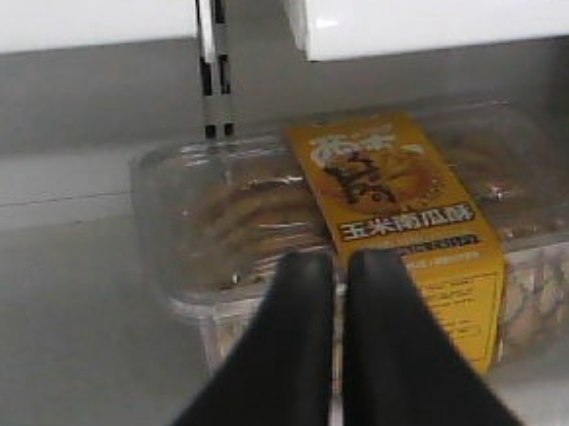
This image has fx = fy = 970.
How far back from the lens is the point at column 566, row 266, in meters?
0.474
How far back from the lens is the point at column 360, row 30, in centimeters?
19.5
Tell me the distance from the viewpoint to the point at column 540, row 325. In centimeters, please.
49.6
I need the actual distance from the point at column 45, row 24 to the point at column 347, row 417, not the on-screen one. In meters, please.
0.131
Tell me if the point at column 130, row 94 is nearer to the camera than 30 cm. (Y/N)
N
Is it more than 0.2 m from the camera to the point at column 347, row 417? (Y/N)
N
